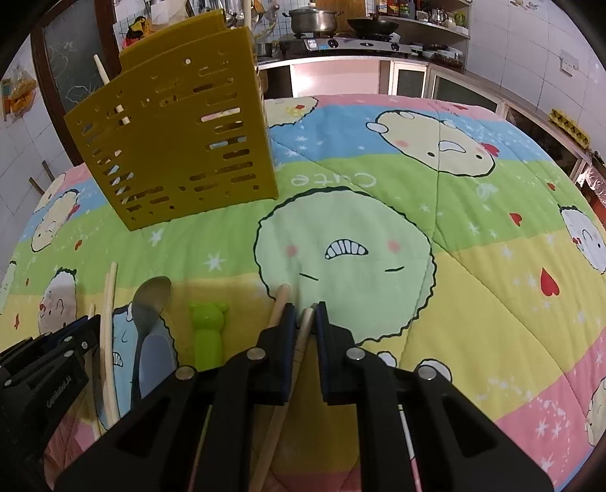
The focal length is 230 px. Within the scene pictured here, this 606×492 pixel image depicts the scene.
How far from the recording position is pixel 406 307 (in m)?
0.117

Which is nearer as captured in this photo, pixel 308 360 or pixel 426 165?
pixel 308 360

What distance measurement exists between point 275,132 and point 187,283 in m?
0.197

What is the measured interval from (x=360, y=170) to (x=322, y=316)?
0.135 m

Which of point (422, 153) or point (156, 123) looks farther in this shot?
point (422, 153)

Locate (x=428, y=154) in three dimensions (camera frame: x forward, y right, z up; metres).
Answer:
(0.197, 0.125, 0.094)

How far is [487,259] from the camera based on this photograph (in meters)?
0.124

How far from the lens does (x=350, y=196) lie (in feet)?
0.552

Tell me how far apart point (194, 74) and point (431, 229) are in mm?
184

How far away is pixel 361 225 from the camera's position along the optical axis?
0.151m

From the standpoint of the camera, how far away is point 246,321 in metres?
0.120

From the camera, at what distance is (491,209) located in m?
0.147

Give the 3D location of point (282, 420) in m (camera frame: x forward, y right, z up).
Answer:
(0.088, -0.010, -0.081)

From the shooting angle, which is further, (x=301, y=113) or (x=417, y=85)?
(x=417, y=85)

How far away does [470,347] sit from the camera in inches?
3.76

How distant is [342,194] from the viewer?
0.170m

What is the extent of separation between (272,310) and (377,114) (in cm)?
26.6
